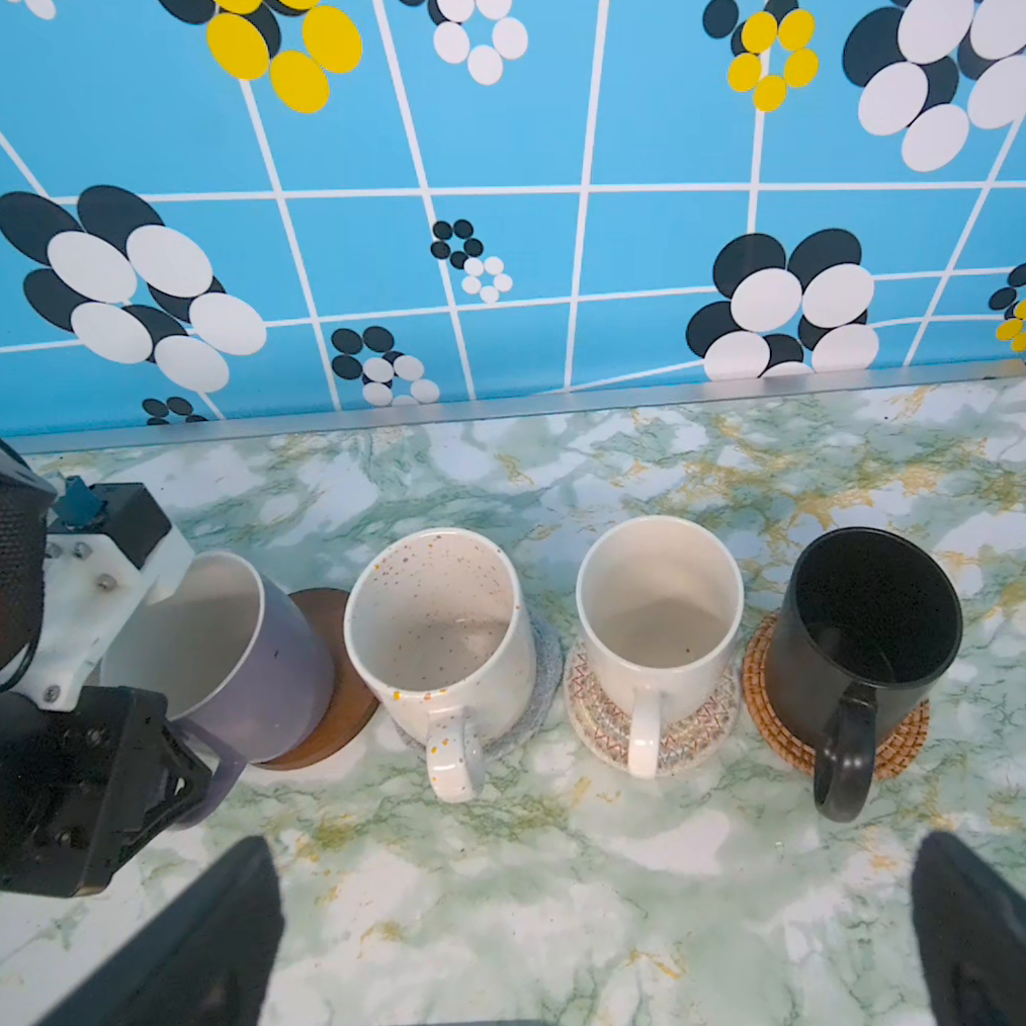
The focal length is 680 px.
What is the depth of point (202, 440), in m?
0.57
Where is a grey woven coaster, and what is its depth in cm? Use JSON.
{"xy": [548, 674], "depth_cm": 42.3}
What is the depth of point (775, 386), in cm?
58.6
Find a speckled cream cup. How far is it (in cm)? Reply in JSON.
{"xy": [433, 615], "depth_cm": 42.4}
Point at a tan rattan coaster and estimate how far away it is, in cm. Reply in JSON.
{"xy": [899, 750], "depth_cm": 38.4}
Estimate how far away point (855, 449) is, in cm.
52.3
